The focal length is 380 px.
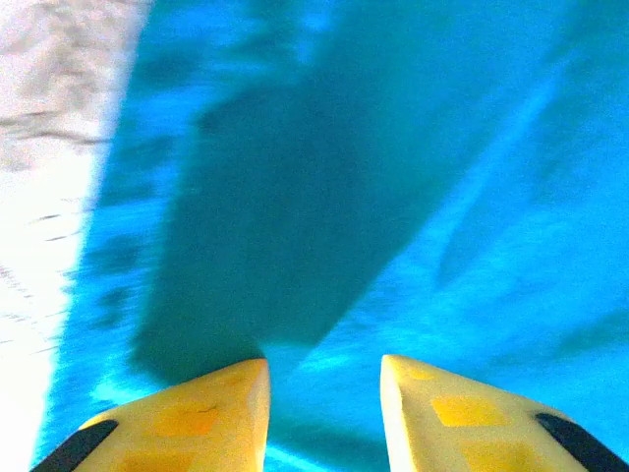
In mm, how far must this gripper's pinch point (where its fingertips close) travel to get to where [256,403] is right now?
21

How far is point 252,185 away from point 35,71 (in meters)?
0.041

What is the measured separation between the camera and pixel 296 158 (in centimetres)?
8.1

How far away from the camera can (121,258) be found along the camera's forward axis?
0.078m

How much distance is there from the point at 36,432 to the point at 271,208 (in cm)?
7.0

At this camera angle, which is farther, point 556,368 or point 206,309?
point 556,368

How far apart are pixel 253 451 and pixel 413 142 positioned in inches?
2.88

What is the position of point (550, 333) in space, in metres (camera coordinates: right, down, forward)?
(0.074, 0.031, 0.121)

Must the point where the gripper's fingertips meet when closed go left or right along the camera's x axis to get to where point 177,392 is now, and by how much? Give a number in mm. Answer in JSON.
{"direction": "left", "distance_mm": 29}

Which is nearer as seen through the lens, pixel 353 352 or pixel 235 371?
pixel 235 371

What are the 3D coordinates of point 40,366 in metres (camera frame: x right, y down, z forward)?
(-0.056, 0.026, 0.077)

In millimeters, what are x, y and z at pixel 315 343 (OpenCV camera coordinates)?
(-1, 28, 102)

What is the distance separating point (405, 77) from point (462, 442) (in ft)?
0.221

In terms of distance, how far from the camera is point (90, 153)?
6.8 cm

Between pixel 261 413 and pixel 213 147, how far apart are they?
5.9 cm

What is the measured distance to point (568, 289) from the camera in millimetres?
114

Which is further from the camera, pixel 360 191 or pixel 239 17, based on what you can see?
pixel 360 191

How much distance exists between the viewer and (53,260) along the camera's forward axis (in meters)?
0.071

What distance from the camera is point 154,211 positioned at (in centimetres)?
7.7

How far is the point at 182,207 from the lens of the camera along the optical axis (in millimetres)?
78

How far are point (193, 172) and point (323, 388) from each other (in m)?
0.071

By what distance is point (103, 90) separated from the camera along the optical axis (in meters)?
0.065

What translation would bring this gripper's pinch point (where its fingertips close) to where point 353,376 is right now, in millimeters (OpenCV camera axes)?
(8, 6, 16)

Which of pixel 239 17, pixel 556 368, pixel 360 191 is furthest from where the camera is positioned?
pixel 556 368

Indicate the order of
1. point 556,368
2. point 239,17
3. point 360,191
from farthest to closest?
point 556,368
point 360,191
point 239,17

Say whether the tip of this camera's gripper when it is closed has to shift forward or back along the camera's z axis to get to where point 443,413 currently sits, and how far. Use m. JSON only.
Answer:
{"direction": "back", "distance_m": 0.022}

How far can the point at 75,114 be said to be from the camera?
0.214 ft
